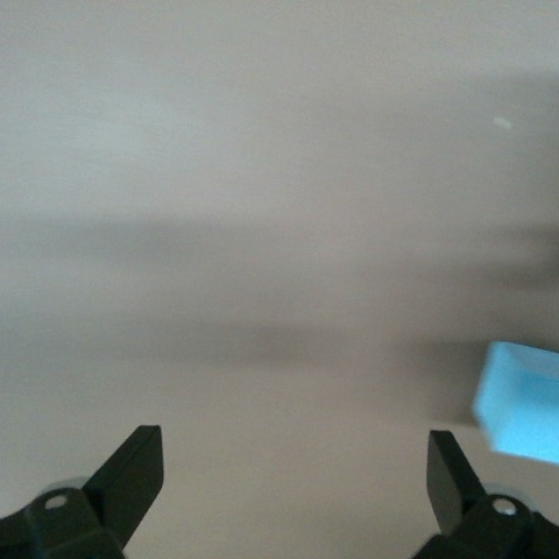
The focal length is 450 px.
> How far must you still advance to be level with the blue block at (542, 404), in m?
approx. 0.111 m
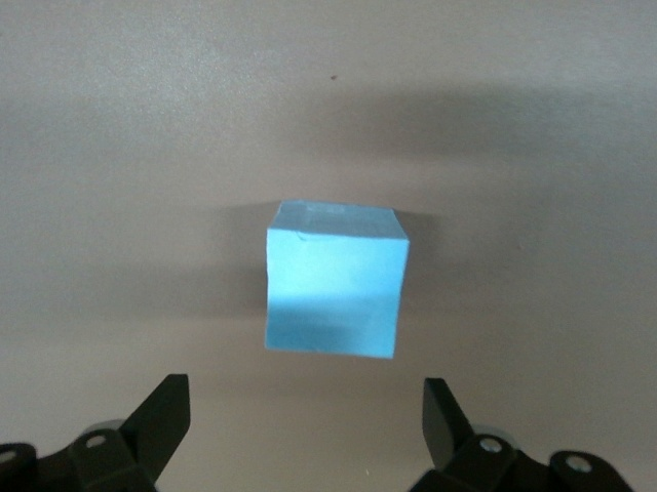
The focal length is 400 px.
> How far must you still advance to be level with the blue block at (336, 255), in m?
approx. 0.007 m
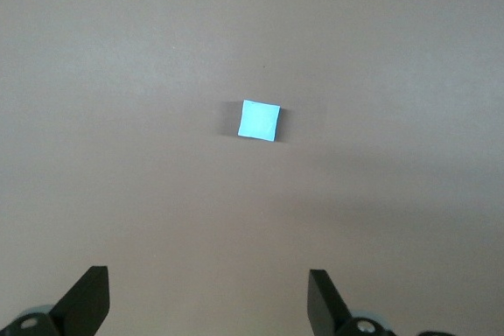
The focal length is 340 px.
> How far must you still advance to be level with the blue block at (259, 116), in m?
approx. 0.411 m
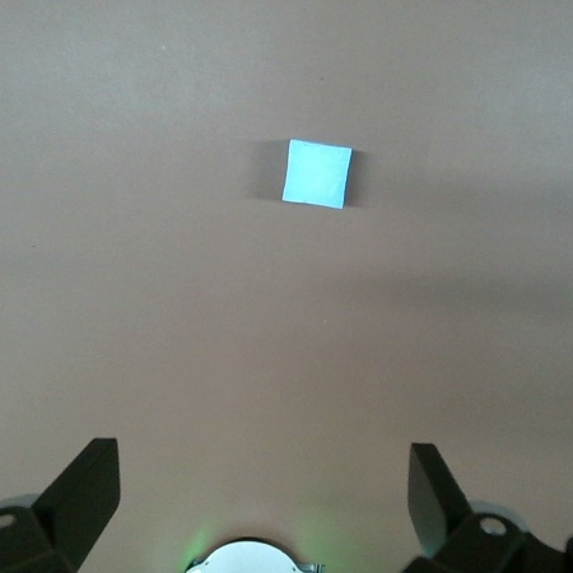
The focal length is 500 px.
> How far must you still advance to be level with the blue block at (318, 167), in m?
approx. 0.331 m
